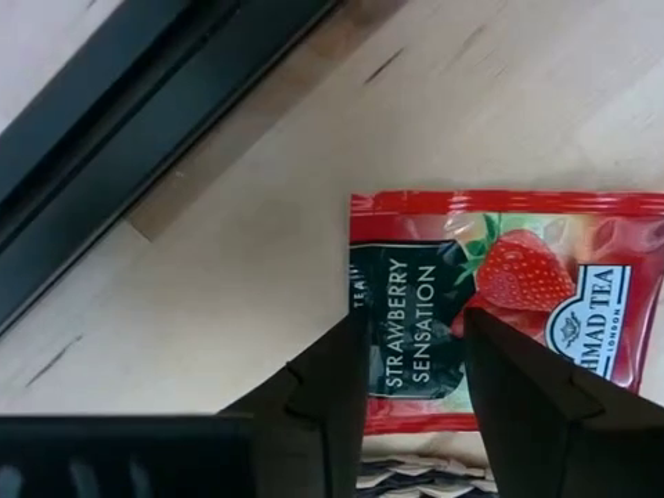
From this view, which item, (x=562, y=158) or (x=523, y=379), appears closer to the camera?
(x=523, y=379)

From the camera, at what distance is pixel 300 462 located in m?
0.048

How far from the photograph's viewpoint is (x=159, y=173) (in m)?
0.092

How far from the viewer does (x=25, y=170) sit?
0.087m

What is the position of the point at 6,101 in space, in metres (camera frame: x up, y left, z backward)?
(0.027, 0.058, -0.087)

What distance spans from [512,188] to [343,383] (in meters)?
0.058

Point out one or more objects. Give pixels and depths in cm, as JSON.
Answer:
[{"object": "red strawberry sachet", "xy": [513, 299], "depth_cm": 9.7}]

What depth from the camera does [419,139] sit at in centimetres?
9.3

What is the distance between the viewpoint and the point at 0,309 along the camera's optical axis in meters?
0.097

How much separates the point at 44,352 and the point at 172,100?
68 millimetres

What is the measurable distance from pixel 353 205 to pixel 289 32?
0.036 metres

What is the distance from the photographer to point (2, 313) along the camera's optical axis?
98 mm

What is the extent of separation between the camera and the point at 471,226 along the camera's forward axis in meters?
0.094

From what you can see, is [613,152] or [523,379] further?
[613,152]

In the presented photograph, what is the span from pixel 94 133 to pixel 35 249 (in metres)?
0.026

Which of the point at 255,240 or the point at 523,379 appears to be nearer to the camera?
the point at 523,379

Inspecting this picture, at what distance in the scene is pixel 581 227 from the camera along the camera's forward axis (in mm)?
92

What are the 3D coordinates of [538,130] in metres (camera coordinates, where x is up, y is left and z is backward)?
(0.025, -0.044, -0.092)
